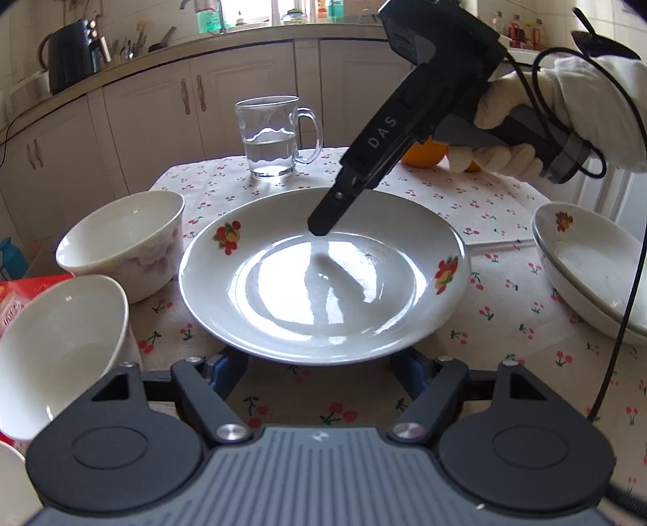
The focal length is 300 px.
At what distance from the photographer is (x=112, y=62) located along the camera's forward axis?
2.606 ft

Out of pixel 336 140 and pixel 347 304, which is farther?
pixel 336 140

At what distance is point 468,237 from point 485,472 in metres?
0.244

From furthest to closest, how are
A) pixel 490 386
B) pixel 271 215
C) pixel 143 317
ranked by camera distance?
pixel 271 215 > pixel 143 317 > pixel 490 386

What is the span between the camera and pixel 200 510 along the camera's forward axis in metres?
0.037

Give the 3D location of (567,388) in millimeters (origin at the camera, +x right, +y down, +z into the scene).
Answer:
(150, 71, 127)

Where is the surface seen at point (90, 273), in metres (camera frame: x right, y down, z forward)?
(-0.141, 0.001, 0.145)

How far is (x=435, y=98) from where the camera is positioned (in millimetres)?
144

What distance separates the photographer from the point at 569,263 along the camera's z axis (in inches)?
8.59

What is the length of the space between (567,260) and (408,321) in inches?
8.17

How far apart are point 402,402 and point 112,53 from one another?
5.124 feet

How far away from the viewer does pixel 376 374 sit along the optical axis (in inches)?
5.99

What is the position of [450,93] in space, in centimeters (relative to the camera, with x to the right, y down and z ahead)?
(7.9, -10.9, 14.9)

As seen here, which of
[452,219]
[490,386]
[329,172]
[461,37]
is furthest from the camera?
[329,172]

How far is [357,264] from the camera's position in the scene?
20.9 cm

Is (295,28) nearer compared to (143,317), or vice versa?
(143,317)

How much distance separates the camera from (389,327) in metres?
0.161

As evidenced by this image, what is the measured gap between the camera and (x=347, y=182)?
0.570 feet

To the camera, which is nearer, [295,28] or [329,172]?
[329,172]

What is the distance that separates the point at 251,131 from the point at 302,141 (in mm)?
799

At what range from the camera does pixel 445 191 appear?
32.9 centimetres

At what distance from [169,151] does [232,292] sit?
107.5cm

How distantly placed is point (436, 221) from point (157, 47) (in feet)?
5.216
